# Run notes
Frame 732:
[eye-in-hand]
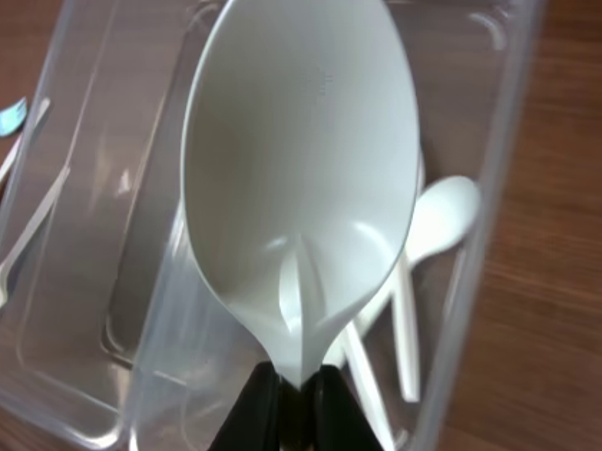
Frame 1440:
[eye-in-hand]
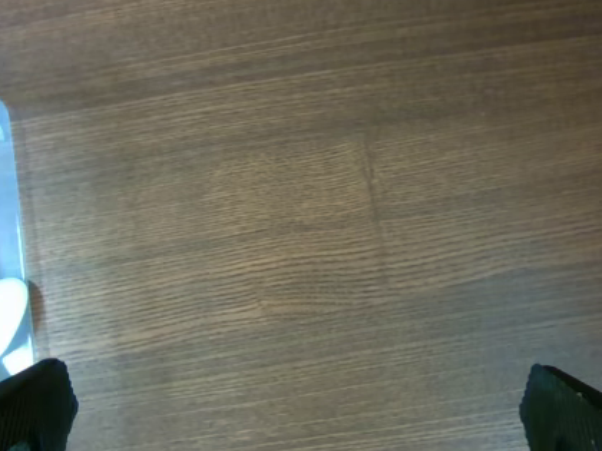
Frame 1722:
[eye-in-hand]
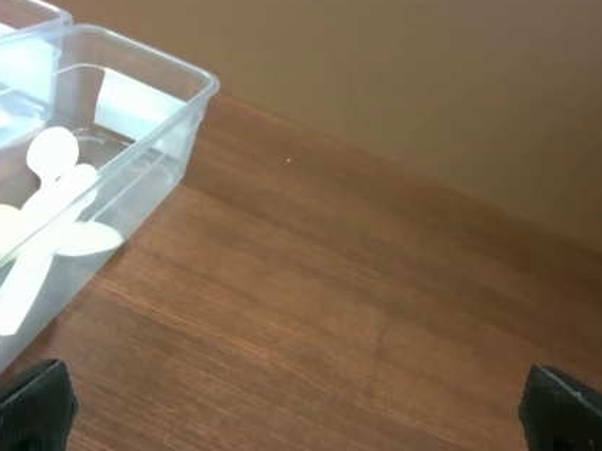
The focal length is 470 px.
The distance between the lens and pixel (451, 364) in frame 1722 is 36.9 centimetres.
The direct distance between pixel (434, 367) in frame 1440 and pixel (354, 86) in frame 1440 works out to 17.5 centimetres.
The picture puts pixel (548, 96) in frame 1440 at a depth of 29.2 centimetres.
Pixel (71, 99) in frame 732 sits 30.0 centimetres from the camera.
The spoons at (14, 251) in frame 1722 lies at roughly 19.6 centimetres from the camera.
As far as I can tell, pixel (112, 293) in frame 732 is 35.8 centimetres from the camera.
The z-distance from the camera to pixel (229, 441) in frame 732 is 6.3 centimetres.
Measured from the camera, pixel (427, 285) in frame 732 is 27.9 centimetres away.
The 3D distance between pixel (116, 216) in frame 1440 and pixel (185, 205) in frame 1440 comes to 4.1 centimetres.
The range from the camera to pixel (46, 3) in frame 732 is 44.3 centimetres.
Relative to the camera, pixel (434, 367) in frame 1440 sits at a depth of 26.6 centimetres.
